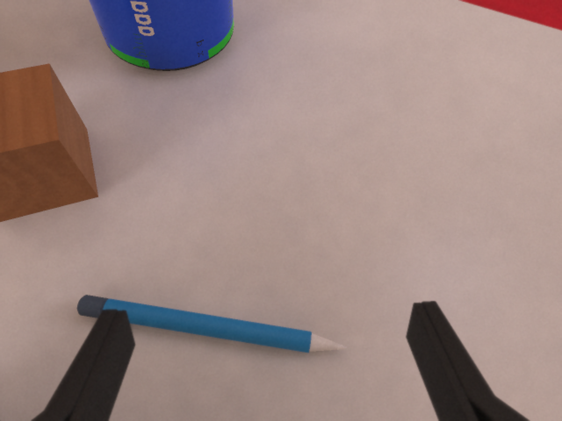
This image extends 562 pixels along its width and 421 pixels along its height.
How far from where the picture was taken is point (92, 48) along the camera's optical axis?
22.4 centimetres

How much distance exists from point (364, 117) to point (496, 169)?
2.77 inches

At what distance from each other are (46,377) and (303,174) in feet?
0.431

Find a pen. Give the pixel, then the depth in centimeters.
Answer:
[209,325], 14.7 centimeters

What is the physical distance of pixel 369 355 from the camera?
0.152 meters

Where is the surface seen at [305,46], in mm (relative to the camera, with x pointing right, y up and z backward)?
(14, 96, -234)

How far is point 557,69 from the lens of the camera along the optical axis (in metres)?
0.236

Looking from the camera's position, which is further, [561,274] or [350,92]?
[350,92]

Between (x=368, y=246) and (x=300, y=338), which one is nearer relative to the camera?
(x=300, y=338)

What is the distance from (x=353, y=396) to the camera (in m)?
0.145

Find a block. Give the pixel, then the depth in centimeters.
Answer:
(40, 145), 14.3 centimeters

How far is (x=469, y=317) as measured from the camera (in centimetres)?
16.1

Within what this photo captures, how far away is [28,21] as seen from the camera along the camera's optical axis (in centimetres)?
23.2

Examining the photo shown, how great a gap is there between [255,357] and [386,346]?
0.167 feet

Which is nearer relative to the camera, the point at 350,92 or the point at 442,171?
the point at 442,171

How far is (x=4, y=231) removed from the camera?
0.554 ft

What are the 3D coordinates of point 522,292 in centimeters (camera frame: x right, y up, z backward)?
(10.2, -3.5, -16.8)

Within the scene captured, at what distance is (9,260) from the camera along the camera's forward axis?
0.163 meters

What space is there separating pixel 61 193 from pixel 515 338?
0.195 meters
